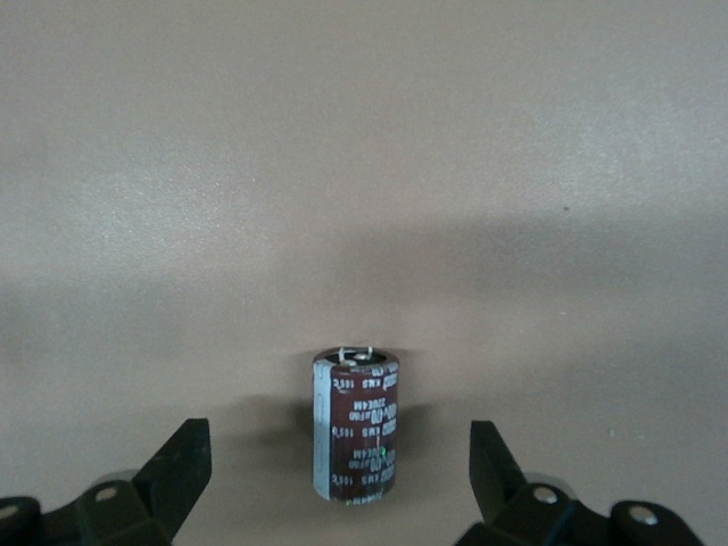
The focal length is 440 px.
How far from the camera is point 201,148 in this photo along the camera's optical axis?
0.162m

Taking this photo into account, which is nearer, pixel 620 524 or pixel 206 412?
pixel 620 524

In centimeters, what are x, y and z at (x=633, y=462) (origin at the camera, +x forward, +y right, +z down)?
(17.4, 10.6, 7.3)

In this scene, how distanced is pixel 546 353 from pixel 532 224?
5.0cm

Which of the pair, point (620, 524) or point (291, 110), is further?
point (291, 110)

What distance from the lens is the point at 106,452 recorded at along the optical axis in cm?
17.3

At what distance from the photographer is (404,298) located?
168mm

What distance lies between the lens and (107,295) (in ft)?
0.548

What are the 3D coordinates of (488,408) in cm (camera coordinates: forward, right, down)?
(17.2, 4.7, 5.1)

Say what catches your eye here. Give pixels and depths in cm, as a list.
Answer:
- upright brown electrolytic capacitor (356, 422): 14.2 cm

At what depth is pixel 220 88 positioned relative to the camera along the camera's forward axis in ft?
0.525

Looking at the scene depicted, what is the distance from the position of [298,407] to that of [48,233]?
115mm

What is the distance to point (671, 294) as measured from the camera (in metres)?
0.168

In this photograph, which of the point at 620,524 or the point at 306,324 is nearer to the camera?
the point at 620,524

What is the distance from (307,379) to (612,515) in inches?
4.25

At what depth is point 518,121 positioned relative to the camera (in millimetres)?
161

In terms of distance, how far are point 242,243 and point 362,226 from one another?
0.045 meters

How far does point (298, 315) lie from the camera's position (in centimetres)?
16.8
